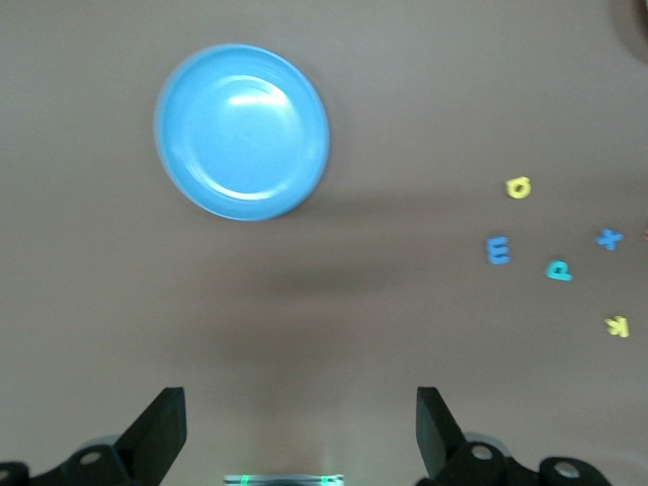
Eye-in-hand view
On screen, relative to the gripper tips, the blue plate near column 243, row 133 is higher.
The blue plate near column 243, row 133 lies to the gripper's left.
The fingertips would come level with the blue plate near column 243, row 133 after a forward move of 0.32 m.
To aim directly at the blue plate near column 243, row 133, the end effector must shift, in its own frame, up.
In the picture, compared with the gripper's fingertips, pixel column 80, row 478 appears lower.
